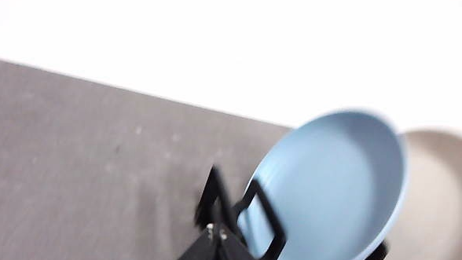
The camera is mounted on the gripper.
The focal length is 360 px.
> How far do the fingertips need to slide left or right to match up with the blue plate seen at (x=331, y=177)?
12.9 cm to the right
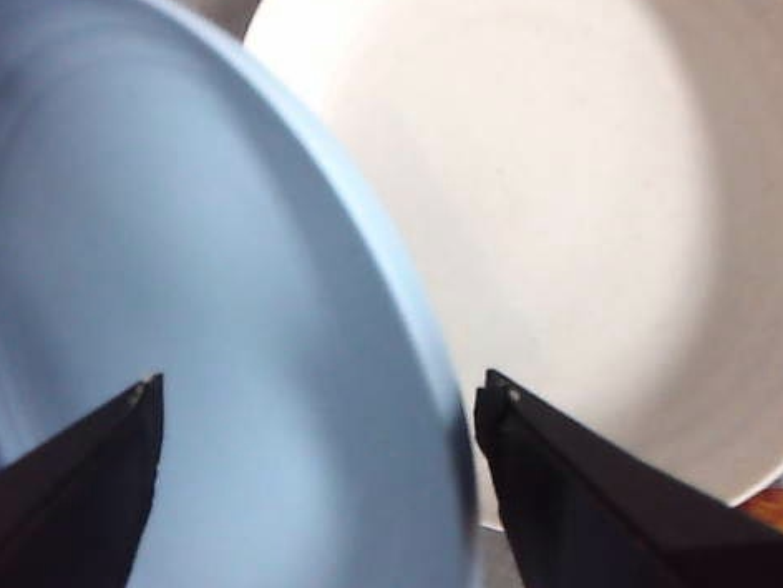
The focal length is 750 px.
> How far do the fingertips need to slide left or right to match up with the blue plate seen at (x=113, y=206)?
5.3 cm to the left
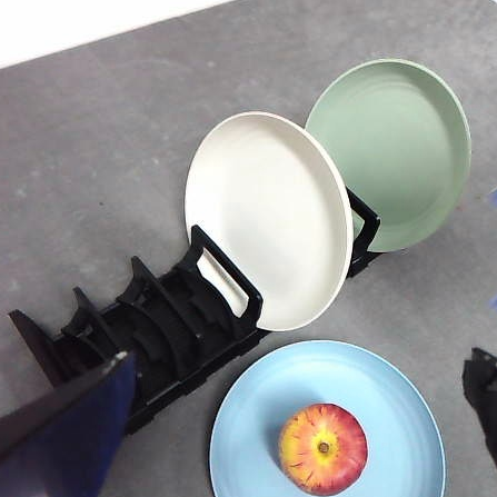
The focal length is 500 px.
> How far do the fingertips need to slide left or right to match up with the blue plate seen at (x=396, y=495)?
8.0 cm to the right
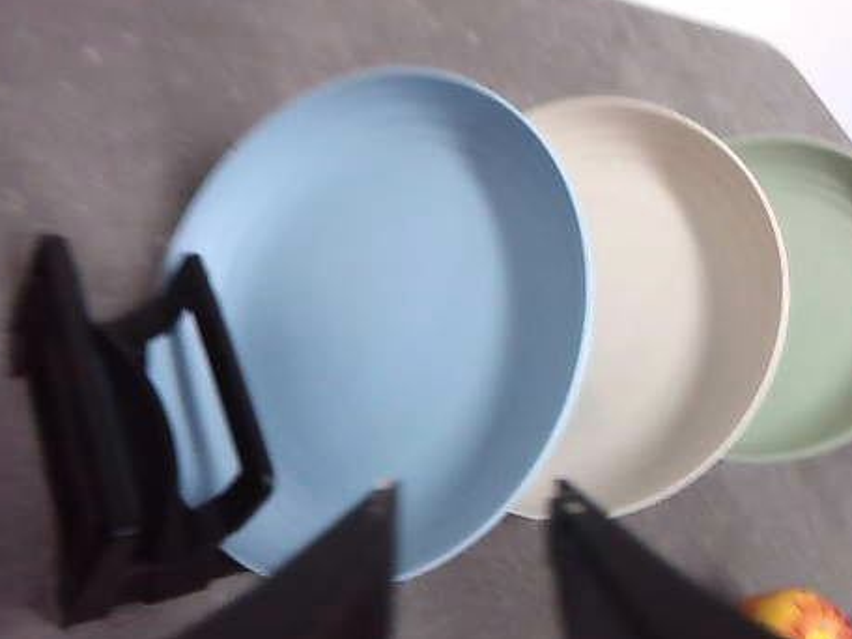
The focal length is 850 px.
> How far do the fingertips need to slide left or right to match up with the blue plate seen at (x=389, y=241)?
3.5 cm to the left
